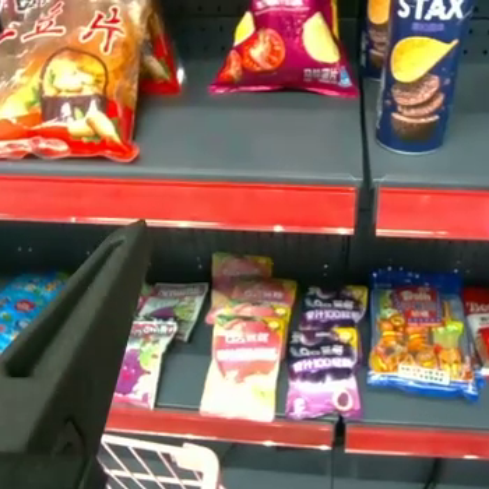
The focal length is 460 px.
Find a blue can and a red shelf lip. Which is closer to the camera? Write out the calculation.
Blue can: at (422, 28), depth: about 35.8 cm
Red shelf lip: at (194, 204), depth: about 40.1 cm
Depths: 35.8 < 40.1
Closer to the camera: blue can
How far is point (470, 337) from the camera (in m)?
0.74
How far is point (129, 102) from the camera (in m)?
0.45
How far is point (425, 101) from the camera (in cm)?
39.3
